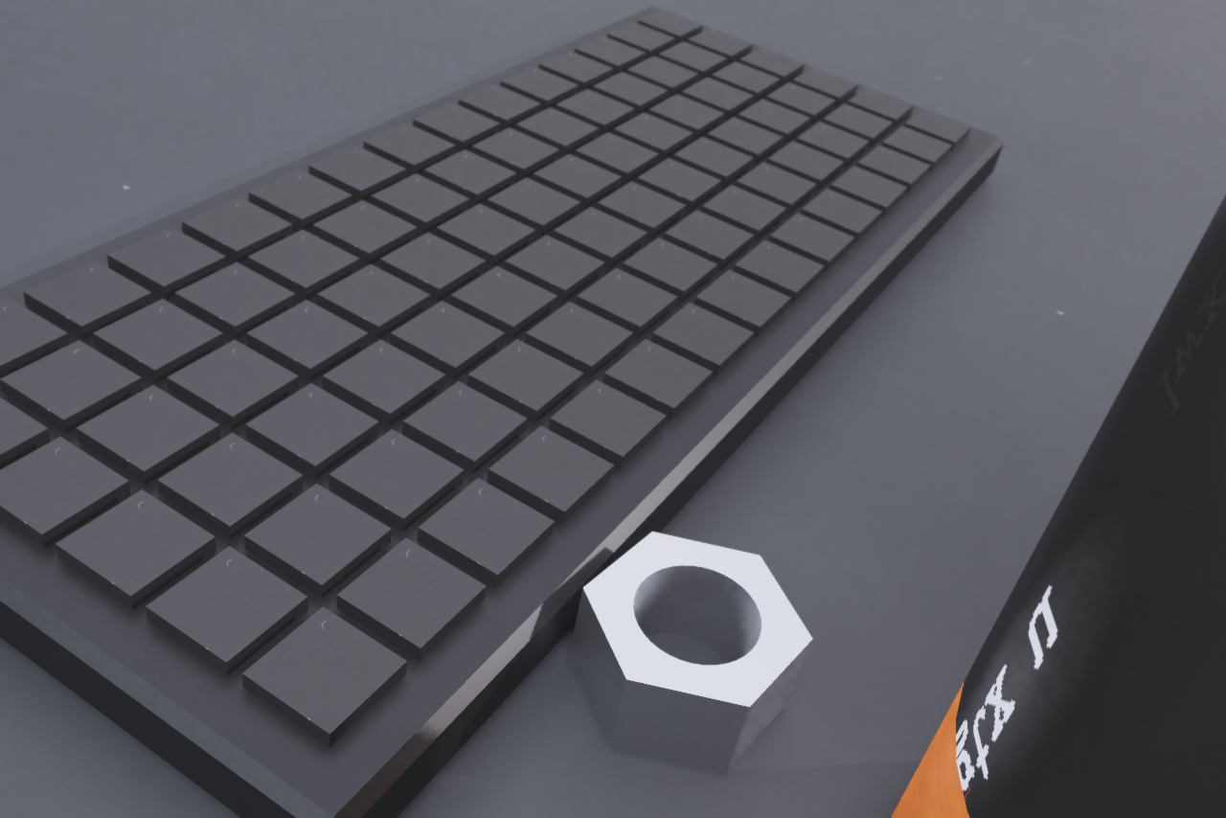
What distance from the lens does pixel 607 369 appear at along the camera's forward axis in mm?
238

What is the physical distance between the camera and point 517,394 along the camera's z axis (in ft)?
0.729

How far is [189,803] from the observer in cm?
16.6

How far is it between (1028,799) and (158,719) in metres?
0.113

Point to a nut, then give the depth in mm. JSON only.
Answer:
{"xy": [668, 689], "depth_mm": 174}

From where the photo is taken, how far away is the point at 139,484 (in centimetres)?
19.3

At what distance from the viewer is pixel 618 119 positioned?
325 mm

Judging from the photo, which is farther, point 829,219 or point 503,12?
point 503,12

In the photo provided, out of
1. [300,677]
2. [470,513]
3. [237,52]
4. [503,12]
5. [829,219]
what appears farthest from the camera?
[503,12]

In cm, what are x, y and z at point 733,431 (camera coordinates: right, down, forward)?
(2.4, 0.4, 23.5)

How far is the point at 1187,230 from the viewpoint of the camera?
36.8cm

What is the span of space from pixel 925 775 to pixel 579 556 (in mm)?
66

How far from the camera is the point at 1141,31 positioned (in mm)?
523

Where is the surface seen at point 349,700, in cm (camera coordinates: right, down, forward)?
(-3.6, 4.0, 16.3)

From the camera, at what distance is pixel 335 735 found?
0.525ft

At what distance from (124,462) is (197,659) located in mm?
42

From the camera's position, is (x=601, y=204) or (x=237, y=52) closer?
(x=601, y=204)

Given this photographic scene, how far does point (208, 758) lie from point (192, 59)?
252 mm
